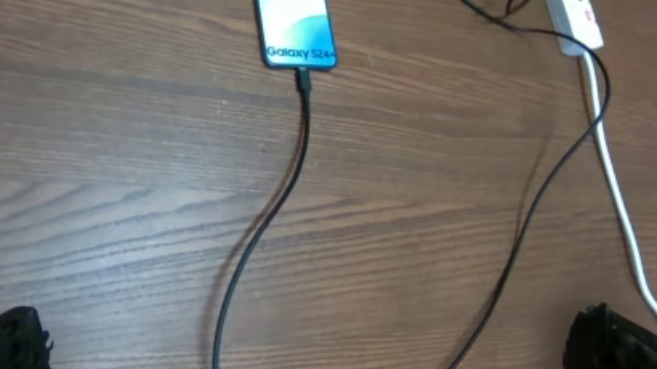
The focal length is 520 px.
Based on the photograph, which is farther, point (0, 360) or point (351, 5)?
point (351, 5)

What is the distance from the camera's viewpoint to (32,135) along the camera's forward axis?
365 millimetres

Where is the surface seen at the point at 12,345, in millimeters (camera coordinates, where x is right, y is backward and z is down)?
(-54, -86, 27)

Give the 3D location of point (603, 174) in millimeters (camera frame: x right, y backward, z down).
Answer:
(339, -662, -14)

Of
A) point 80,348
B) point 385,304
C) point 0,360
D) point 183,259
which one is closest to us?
point 0,360

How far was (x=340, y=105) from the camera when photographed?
50.0cm

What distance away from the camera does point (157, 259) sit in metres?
0.388

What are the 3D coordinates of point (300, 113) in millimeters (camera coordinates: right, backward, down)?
(-26, -476, -66)

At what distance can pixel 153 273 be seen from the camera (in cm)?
38.4

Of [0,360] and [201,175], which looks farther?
[201,175]

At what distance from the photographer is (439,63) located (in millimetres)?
576

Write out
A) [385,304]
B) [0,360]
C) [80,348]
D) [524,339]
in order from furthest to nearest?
[524,339] > [385,304] > [80,348] > [0,360]

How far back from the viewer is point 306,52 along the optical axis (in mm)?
484

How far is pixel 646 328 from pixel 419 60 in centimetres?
40.7

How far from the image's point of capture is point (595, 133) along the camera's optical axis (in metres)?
0.674

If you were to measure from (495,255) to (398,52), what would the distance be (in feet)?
0.766

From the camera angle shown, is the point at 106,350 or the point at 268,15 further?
the point at 268,15

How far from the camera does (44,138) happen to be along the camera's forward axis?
14.49 inches

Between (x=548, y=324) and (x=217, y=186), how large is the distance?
1.221ft

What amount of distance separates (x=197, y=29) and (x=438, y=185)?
0.908 feet

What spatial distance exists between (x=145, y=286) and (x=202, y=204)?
0.076 m

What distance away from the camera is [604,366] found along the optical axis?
0.084 metres

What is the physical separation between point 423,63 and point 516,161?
0.502 ft
